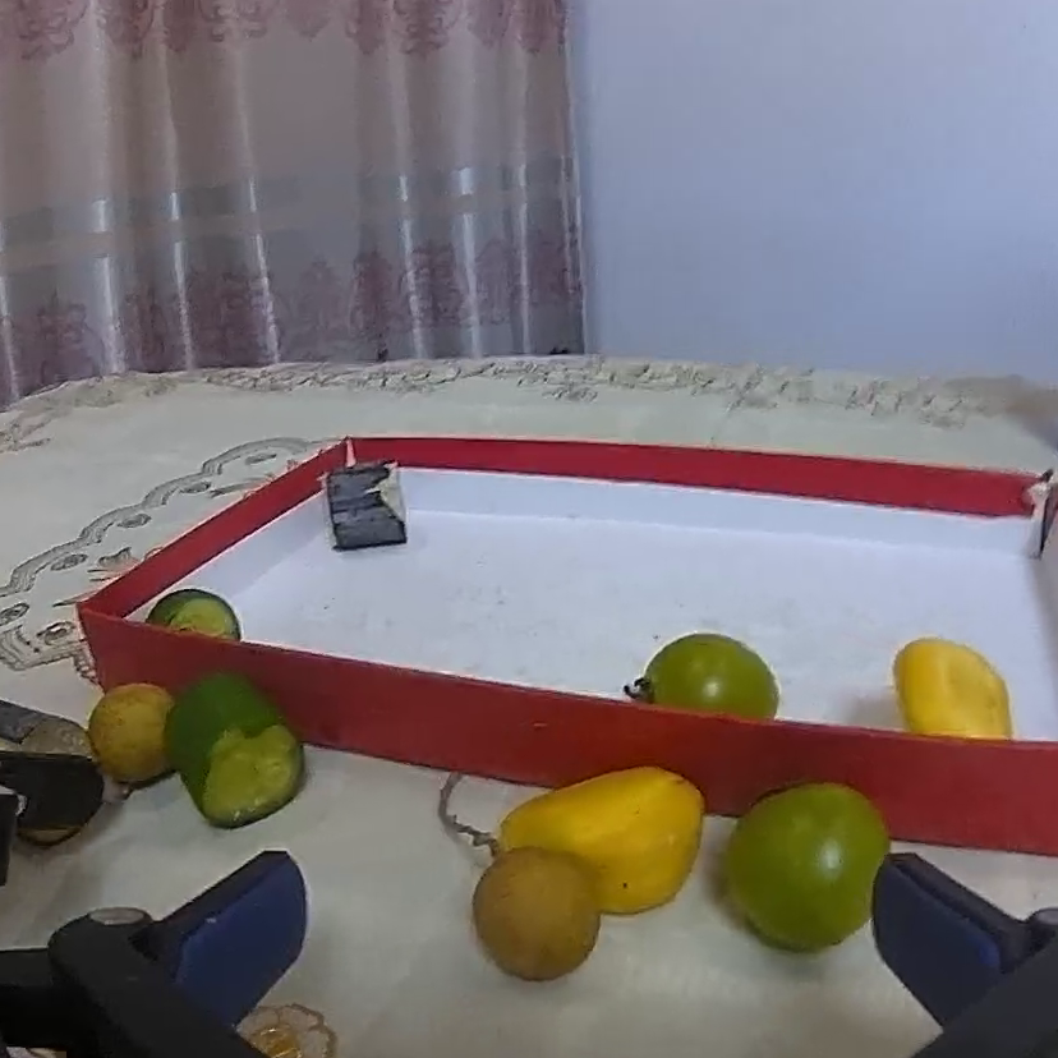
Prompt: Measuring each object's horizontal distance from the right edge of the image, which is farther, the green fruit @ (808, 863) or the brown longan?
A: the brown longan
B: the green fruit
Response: A

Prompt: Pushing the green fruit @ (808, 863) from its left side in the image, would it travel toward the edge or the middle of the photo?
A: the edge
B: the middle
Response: A

